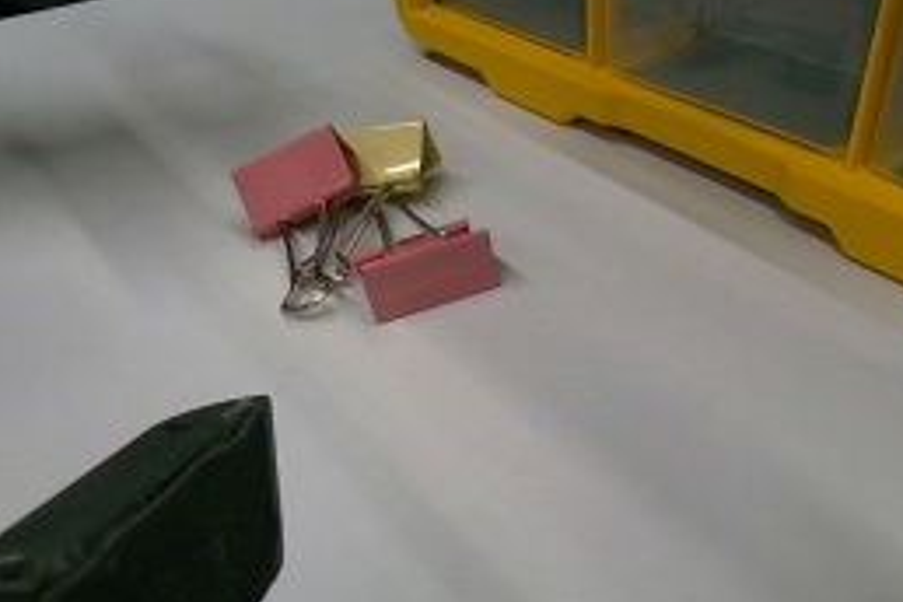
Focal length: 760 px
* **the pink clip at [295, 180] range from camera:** 10.7 inches.
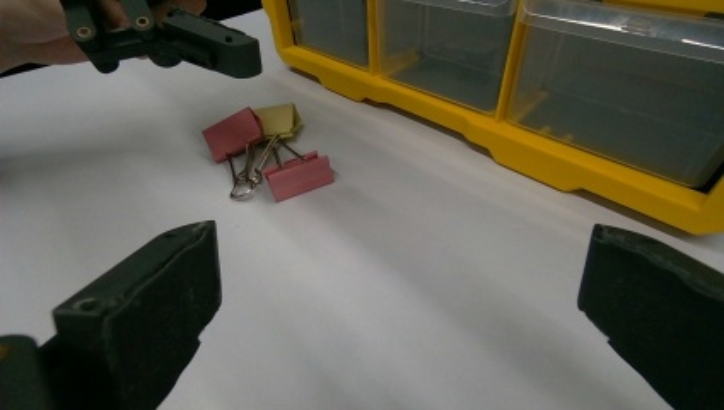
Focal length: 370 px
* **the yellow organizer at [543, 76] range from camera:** 8.6 inches.
